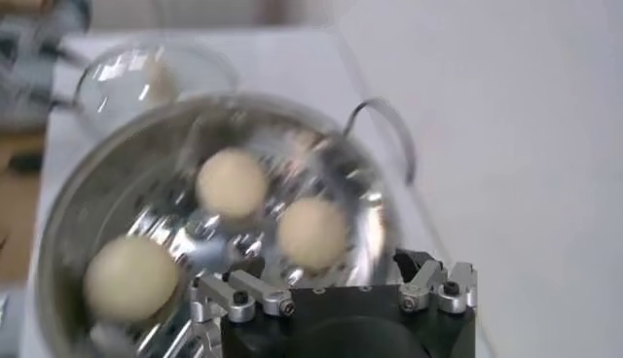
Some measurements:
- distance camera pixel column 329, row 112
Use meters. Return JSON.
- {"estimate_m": 0.666}
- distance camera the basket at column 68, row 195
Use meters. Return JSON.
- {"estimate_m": 0.270}
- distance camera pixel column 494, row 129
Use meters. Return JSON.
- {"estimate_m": 0.406}
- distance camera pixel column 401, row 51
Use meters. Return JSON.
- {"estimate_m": 0.577}
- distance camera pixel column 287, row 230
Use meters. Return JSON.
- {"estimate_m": 0.321}
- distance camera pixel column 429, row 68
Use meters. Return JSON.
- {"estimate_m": 0.516}
